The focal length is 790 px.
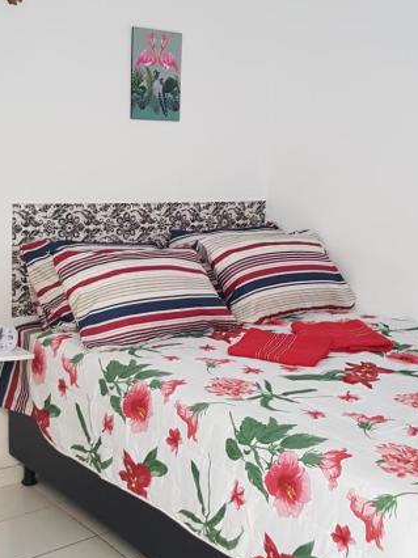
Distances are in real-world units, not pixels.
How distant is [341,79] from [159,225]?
1.04 metres

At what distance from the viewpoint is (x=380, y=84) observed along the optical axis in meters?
3.40

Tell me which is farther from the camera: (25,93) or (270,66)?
(270,66)

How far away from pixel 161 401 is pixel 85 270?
726 millimetres

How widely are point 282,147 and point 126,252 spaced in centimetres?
119

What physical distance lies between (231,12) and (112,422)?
2033 millimetres

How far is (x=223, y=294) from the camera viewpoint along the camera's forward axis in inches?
128

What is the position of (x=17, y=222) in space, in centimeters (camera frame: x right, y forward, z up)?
(-75, 306, 22)

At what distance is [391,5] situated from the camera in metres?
3.32

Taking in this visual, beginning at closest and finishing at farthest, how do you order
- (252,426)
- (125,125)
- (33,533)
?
(252,426)
(33,533)
(125,125)

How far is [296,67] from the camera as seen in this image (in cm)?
374

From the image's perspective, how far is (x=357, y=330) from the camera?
290 centimetres

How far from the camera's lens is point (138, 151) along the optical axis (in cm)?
338

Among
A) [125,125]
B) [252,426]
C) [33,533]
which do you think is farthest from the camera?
[125,125]

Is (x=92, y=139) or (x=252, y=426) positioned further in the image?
(x=92, y=139)

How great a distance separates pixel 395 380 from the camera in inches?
96.6

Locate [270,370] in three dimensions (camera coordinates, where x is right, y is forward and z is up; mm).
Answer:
(191, 2506, -284)

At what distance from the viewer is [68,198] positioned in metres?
3.19

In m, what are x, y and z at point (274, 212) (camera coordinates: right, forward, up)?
(0.32, 3.90, 0.32)

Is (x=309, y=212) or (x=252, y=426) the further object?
(x=309, y=212)

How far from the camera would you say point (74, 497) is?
2847 millimetres

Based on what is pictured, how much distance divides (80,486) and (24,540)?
266 millimetres

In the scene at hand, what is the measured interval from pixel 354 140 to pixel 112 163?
1.07m
